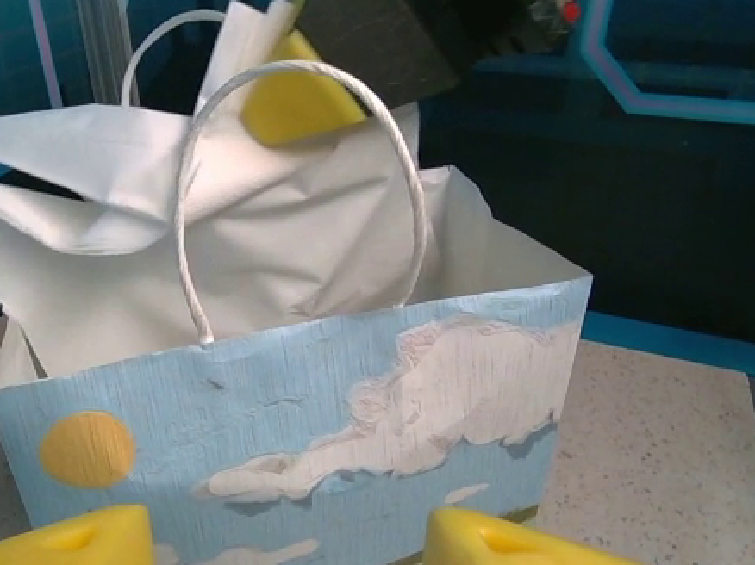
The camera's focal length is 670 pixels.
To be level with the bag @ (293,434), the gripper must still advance 120 millimeters.
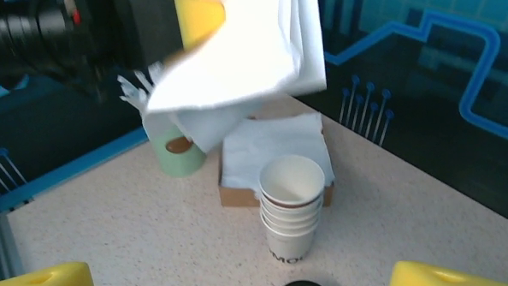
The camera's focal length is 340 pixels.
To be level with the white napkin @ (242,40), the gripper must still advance 159 millimeters.
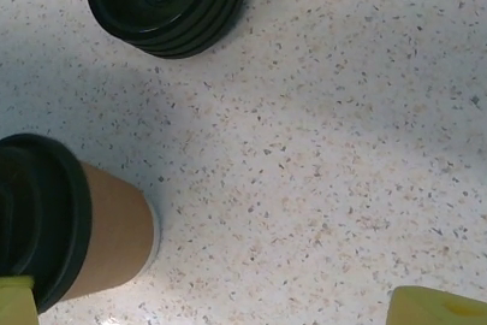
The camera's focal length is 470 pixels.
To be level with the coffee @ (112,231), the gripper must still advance 118 millimeters.
